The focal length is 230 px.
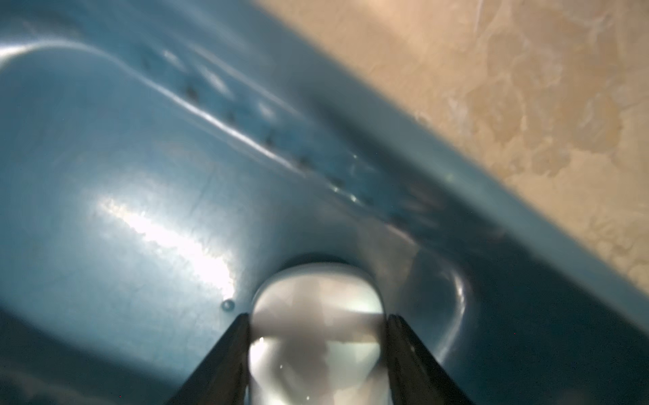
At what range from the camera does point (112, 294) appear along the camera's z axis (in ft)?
0.314

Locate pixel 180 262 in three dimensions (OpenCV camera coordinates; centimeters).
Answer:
(-5.9, 2.4, 9.6)

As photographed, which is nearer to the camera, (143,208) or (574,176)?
(143,208)

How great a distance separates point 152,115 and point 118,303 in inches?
2.96

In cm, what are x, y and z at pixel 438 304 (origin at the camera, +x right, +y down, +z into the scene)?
(5.9, 4.9, 11.5)

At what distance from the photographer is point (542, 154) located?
4.23 inches

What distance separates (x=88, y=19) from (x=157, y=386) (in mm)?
139

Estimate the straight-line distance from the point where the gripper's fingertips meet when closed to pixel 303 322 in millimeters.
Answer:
21

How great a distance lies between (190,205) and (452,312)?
0.132m

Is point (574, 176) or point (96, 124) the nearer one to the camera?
point (96, 124)

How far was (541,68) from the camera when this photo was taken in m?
0.100

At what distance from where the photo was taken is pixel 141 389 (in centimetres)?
10.4

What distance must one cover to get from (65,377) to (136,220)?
0.075 m

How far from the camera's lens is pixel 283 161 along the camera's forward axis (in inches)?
3.67

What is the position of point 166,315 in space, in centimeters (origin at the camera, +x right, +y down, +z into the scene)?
(-6.8, 4.7, 10.0)

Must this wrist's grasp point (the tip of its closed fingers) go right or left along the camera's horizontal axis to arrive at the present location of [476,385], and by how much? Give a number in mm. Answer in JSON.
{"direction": "right", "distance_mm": 70}

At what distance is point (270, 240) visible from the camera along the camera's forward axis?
3.93 inches

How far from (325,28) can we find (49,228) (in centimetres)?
12.9

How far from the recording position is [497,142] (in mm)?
104

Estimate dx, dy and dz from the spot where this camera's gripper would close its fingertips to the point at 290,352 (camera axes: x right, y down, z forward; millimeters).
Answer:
(-11, -3, -18)

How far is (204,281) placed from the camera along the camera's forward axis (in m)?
0.099

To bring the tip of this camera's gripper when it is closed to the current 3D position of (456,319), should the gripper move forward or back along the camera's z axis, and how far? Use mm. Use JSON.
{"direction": "forward", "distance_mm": 21}

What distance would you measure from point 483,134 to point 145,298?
16.3cm

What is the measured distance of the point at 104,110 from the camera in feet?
0.271
